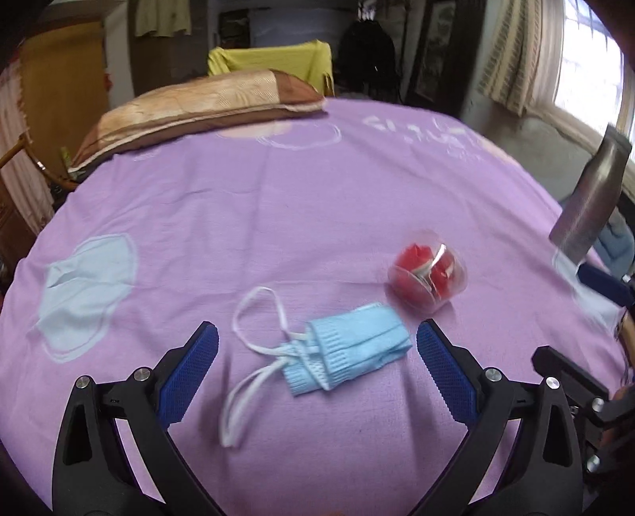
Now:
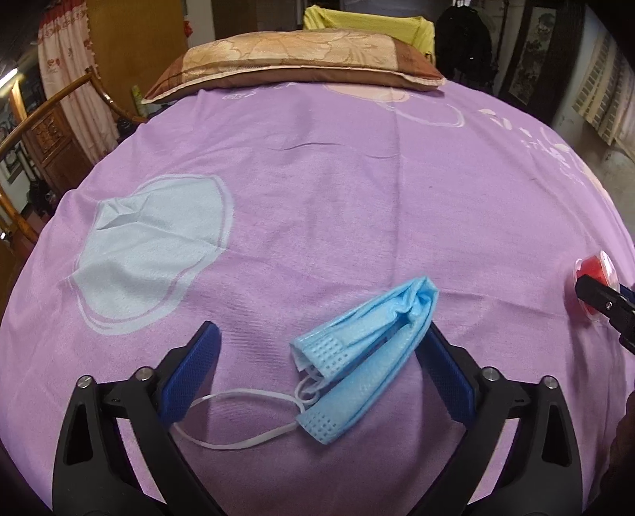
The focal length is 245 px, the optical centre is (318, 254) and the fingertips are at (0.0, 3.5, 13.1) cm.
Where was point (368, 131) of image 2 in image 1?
[241, 170]
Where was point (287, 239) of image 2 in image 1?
[172, 271]
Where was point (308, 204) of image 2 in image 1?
[187, 242]
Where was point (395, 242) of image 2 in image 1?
[246, 256]
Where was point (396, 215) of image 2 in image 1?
[251, 236]
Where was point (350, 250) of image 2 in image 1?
[214, 269]
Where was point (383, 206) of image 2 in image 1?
[241, 231]
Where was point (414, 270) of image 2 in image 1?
[261, 274]
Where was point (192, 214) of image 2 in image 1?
[111, 265]
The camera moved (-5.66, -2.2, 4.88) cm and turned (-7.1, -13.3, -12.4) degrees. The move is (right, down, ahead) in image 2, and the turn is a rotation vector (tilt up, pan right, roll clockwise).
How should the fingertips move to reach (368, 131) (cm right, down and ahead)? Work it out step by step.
Match in image 1: (241, 170)
Lens distortion: too large to triangulate
Depth ≈ 23.5 cm
Right of the camera ≈ 5.4 cm
Down from the camera ≈ -13.2 cm
From the fingertips = (right, down, depth) - fingertips = (5.4, -13.2, 23.5) - (0.0, 3.5, 13.1) = (5.4, -16.7, 10.4) cm
Is that point where the fingertips would close? no
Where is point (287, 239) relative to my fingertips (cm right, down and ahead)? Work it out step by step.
Match in image 1: (172, 271)
Lens distortion: too large to triangulate
Depth ≈ 14.8 cm
Right of the camera = (x - centre x) * depth / focal length = (287 - 318) * 14.8 / 245 = -1.9 cm
Down from the camera = (y - centre y) * depth / focal length = (239 - 254) * 14.8 / 245 = -0.9 cm
From the fingertips = (right, down, depth) - fingertips = (-1.9, -0.9, 14.8) - (0.0, 3.5, 13.1) = (-1.9, -4.4, 1.7) cm
Is that point where the fingertips would close? no
